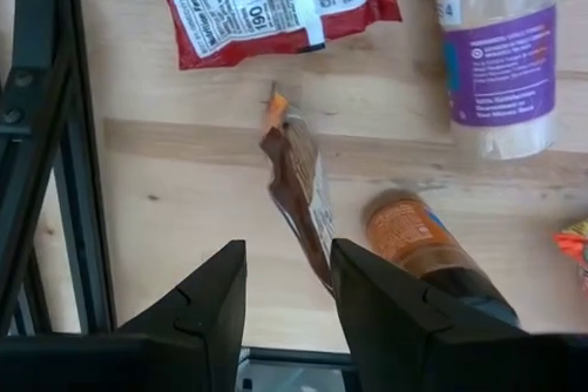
[request] Compute the distance along the gripper's forward axis from the finger tips to the red ramen packet seen at (276, 12). Round it. Tell me briefly.
[reply] Roughly 10cm.
[request] Figure out the distance from the fingertips to the black frame rail seen at (48, 146). Round it. Answer in a sentence.
[reply] I'd put it at 14cm.
[request] Is the gripper lined up with the red ramen packet seen at (276, 12) to within 5cm?
[reply] no
[request] Determine the displacement, expressed in the gripper frame, that brings the fingertips to the brown food pouch seen at (297, 192). Round it. Answer in a sentence.
[reply] Shift 1cm to the right, 1cm up and 3cm forward.
